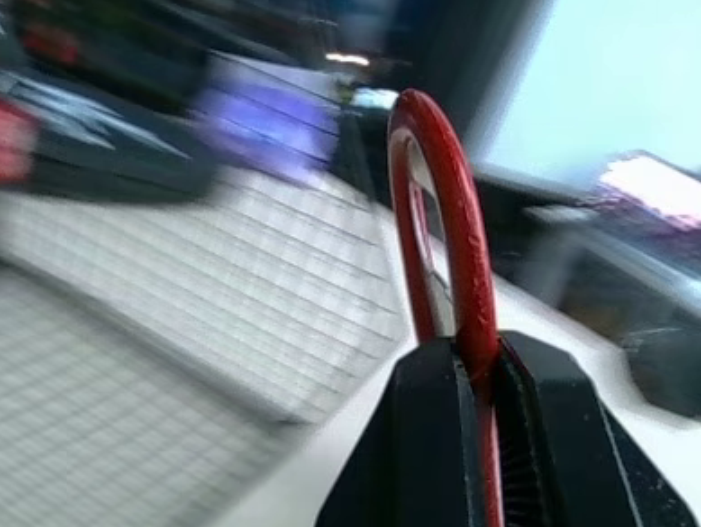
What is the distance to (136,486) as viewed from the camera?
0.273 meters

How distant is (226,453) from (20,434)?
81mm

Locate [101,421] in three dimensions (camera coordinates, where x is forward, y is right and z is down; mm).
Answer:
(303, -103, 66)

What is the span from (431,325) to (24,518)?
0.588 feet

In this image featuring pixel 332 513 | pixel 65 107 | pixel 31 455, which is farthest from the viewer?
pixel 65 107

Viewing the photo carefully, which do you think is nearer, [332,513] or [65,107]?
[332,513]

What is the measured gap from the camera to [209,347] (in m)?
0.389

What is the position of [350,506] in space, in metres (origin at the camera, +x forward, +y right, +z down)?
(0.069, 0.000, 0.024)

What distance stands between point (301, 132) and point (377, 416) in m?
0.677

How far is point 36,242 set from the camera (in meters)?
0.426

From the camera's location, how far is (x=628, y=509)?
0.060m

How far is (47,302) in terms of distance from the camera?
0.374 m

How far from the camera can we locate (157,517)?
0.861 ft

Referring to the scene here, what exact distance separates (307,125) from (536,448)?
694mm

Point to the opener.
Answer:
(442,264)

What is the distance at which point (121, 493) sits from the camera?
267 mm

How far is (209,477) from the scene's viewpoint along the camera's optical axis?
29.3cm
